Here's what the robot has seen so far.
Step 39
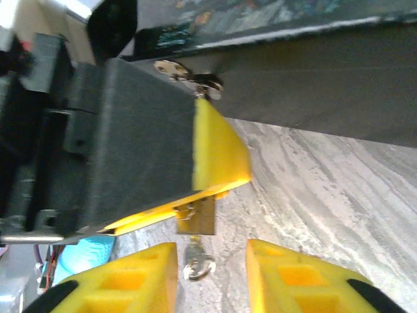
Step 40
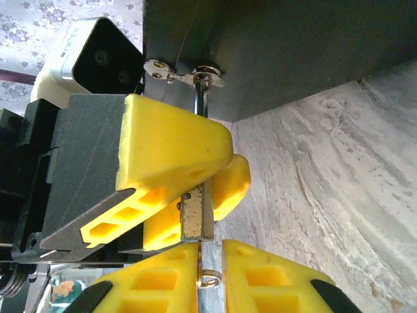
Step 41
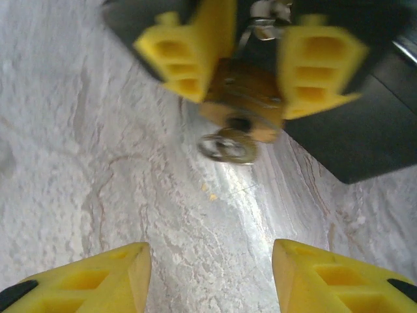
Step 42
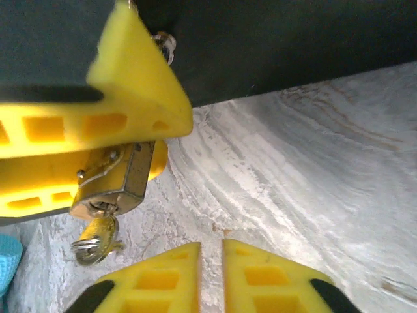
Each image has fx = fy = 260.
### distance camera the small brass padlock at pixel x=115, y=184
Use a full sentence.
In this image, the depth of the small brass padlock at pixel x=115, y=184 is roughly 6.9 centimeters.

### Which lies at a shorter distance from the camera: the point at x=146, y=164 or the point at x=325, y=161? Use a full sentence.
For the point at x=146, y=164 versus the point at x=325, y=161, closer to the camera is the point at x=146, y=164.

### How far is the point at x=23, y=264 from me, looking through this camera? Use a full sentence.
From the lens, the point at x=23, y=264 is about 22.6 centimeters away.

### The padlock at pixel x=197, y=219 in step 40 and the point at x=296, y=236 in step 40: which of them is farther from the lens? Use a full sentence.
Ranking the padlock at pixel x=197, y=219 in step 40 and the point at x=296, y=236 in step 40 by depth, the farther comes out as the point at x=296, y=236 in step 40.

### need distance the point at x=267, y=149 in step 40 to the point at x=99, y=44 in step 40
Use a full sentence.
The point at x=267, y=149 in step 40 and the point at x=99, y=44 in step 40 sit about 12.3 centimeters from each other.

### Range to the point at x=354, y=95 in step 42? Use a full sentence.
Measured from the camera, the point at x=354, y=95 in step 42 is 11.7 centimeters away.

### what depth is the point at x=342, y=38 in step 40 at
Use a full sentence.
The depth at the point at x=342, y=38 in step 40 is 7.6 centimeters.

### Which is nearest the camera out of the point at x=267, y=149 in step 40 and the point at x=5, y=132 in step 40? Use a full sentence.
Looking at the point at x=267, y=149 in step 40 and the point at x=5, y=132 in step 40, what sits nearer the lens is the point at x=5, y=132 in step 40.

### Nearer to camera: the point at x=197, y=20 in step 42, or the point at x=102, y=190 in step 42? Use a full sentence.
Between the point at x=197, y=20 in step 42 and the point at x=102, y=190 in step 42, the one closer to the camera is the point at x=102, y=190 in step 42.

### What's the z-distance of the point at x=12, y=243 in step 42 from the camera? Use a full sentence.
Measured from the camera, the point at x=12, y=243 in step 42 is 21.9 centimeters away.

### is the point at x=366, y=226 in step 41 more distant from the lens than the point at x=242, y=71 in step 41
yes

